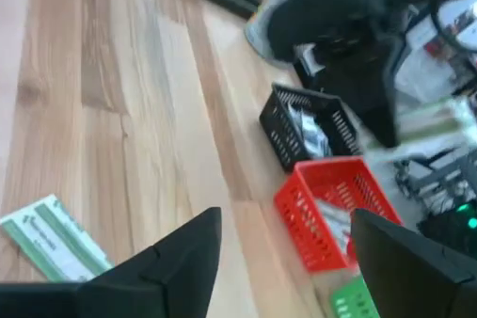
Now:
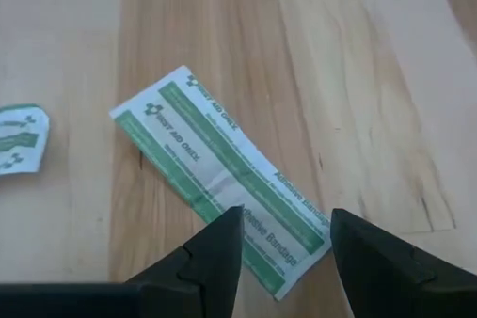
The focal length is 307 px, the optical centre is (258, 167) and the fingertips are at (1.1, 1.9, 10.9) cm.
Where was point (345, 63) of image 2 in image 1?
[158, 194]
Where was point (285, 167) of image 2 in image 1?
[115, 255]
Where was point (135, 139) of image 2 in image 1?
[14, 236]
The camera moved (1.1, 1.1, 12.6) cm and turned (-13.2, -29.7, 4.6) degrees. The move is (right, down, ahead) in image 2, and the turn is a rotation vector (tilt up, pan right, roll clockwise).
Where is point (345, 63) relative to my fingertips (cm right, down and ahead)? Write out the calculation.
In image 1: (158, 194)
Lens distortion: small
Without the rotation = (158, 194) rotated by (13.2, 29.7, -4.6) degrees = (321, 123)
Disparity in y = 123 - 63 = 60 px
Pixels from centre = 123 - 167 = -44 px
Depth = (focal length · move down - pixels from centre · move ahead) / disparity = (307 · 1.1 - (-44) · 12.6) / 60 = (337.7 - (-554.4)) / 60 = 892.1 / 60 = 14.9 cm
Right of the camera = (x - centre x) · depth / focal length = (345 - 258) · 14.9 / 307 = 4.2 cm
Down from the camera = (y - centre y) · depth / focal length = (63 - 167) · 14.9 / 307 = -5.0 cm
Offset = (right, down, depth) - fingertips = (4.2, -5.0, 14.9) - (1.1, 1.9, 10.9) = (3.1, -6.9, 4.0) cm
Between the fingers? no
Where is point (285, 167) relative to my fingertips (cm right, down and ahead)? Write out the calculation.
In image 1: (115, 255)
Lens distortion: small, but the shift is too small to rely on once the turn is undone
Depth by eye ≈ 11.8 cm
Right of the camera = (x - centre x) · depth / focal length = (285 - 258) · 11.8 / 307 = 1.0 cm
Down from the camera = (y - centre y) · depth / focal length = (167 - 167) · 11.8 / 307 = 0.0 cm
Offset = (right, down, depth) - fingertips = (1.0, 0.0, 11.8) - (1.1, 1.9, 10.9) = (-0.1, -1.9, 0.9) cm
Between the fingers? maybe
